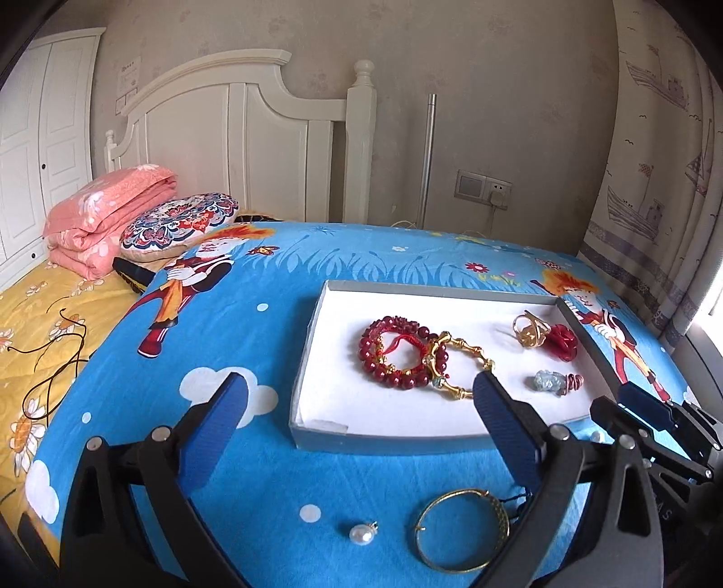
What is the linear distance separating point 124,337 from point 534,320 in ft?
1.433

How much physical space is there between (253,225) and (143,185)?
2.412 feet

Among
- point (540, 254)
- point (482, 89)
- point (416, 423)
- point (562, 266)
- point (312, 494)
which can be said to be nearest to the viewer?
point (312, 494)

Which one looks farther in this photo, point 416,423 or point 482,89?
point 482,89

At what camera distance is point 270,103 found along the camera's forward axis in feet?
2.296

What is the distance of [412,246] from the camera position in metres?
0.451

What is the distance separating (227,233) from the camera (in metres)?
0.449

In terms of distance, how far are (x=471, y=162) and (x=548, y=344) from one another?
0.653m

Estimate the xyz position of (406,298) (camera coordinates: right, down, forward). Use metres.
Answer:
(0.049, 0.001, 0.291)

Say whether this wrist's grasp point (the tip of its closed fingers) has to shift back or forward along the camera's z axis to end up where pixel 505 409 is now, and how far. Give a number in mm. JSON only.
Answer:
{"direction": "back", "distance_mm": 51}

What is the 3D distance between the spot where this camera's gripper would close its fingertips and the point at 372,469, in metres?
0.081

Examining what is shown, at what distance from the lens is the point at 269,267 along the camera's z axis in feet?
1.183

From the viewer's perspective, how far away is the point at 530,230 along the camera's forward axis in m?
0.755

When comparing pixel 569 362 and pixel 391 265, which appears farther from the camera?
pixel 391 265

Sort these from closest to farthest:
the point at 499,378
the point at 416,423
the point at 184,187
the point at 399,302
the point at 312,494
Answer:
the point at 312,494, the point at 416,423, the point at 499,378, the point at 399,302, the point at 184,187

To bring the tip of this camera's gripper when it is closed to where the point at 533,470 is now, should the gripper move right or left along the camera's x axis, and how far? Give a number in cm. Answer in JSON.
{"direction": "right", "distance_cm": 4.9}

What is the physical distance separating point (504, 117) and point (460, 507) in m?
0.885

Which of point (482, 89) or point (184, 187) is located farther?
point (184, 187)

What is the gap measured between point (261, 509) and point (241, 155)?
99.5 centimetres

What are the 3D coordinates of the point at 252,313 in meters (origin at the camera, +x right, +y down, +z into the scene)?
(-0.115, 0.017, 0.283)

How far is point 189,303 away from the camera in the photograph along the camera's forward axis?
287 millimetres

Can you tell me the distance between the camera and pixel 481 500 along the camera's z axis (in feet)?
0.438

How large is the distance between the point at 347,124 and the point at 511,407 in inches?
31.52

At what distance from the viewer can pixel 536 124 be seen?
58.2cm

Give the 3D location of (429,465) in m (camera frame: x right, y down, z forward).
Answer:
(0.046, 0.112, 0.158)

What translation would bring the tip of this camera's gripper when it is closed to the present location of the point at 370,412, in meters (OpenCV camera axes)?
(0.008, 0.049, 0.062)

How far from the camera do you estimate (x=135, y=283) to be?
0.528m
